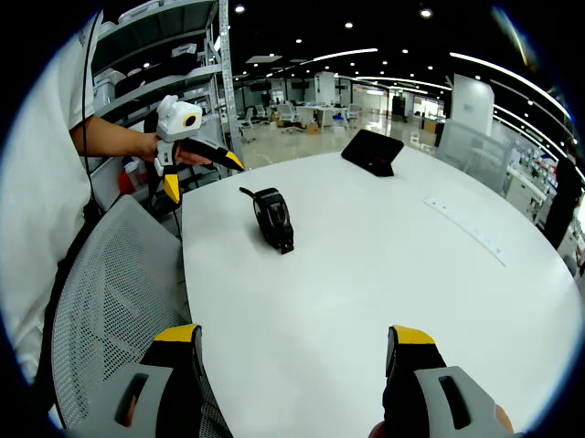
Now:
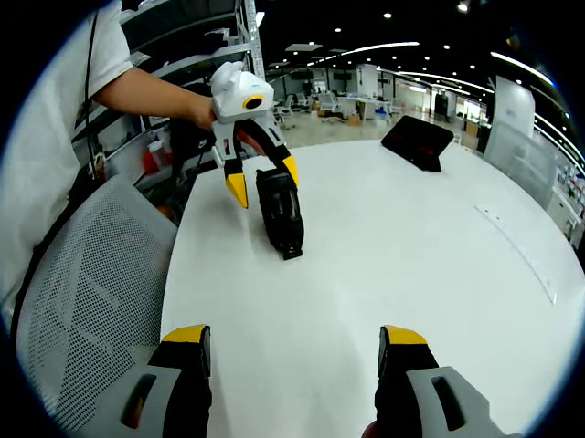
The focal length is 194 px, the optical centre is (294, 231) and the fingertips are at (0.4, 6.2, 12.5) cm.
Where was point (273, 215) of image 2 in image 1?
[273, 223]
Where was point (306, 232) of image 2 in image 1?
[294, 233]
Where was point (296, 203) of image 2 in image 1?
[287, 213]
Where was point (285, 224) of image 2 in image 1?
[280, 228]
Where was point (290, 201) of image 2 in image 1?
[283, 211]
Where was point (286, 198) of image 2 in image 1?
[280, 210]
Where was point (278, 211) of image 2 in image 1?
[277, 219]
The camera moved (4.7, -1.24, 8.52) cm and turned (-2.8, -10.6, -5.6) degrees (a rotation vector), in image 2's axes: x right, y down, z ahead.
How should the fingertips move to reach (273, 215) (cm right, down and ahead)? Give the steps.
Match in image 1: (273, 223)
Lens distortion: small
Without the rotation = (273, 223) rotated by (2.8, 10.6, 5.6) degrees = (310, 213)
Disparity in x = 310 - 273 = 37 px
Pixels from centre = 310 - 294 = 16 px
Depth = (focal length * move right - pixels from centre * move ahead) / disparity = (194 * 4.7 - 16 * 8.52) / 37 = (911.8 - 136.32) / 37 = 775.48 / 37 = 21.0 cm
Right of the camera = (x - centre x) * depth / focal length = (273 - 294) * 21.0 / 194 = -2.3 cm
Down from the camera = (y - centre y) * depth / focal length = (215 - 231) * 21.0 / 194 = -1.7 cm
From the fingertips = (right, down, depth) - fingertips = (-2.3, -1.7, 21.0) - (0.4, 6.2, 12.5) = (-2.7, -7.9, 8.5) cm
Between the fingers? no
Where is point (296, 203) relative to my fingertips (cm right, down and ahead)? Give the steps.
Match in image 1: (287, 213)
Lens distortion: small
Without the rotation = (287, 213) rotated by (2.8, 10.6, 5.6) degrees = (325, 204)
Disparity in x = 325 - 296 = 29 px
Pixels from centre = 325 - 294 = 31 px
Depth = (focal length * move right - pixels from centre * move ahead) / disparity = (194 * 4.7 - 31 * 8.52) / 29 = (911.8 - 264.12) / 29 = 647.68 / 29 = 22.3 cm
Right of the camera = (x - centre x) * depth / focal length = (296 - 294) * 22.3 / 194 = 0.2 cm
Down from the camera = (y - centre y) * depth / focal length = (203 - 231) * 22.3 / 194 = -3.2 cm
From the fingertips = (right, down, depth) - fingertips = (0.2, -3.2, 22.3) - (0.4, 6.2, 12.5) = (-0.2, -9.4, 9.8) cm
Between the fingers? no
